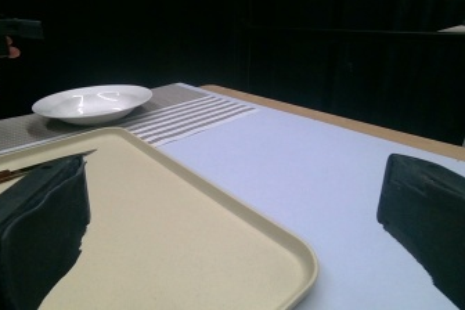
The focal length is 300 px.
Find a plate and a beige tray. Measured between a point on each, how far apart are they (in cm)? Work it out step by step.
Plate: at (93, 105), depth ≈ 59.9 cm
Beige tray: at (183, 251), depth ≈ 24.3 cm
Gap across the image ≈ 26.2 cm
Depth gap = 59.9 - 24.3 = 35.6 cm
Straight-line distance = √(gap across the image² + depth gap²) = √(26.2² + 35.6²) = 44.2 cm
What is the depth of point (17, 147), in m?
0.45
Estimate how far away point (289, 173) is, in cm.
35.4
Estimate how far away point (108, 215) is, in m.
0.29
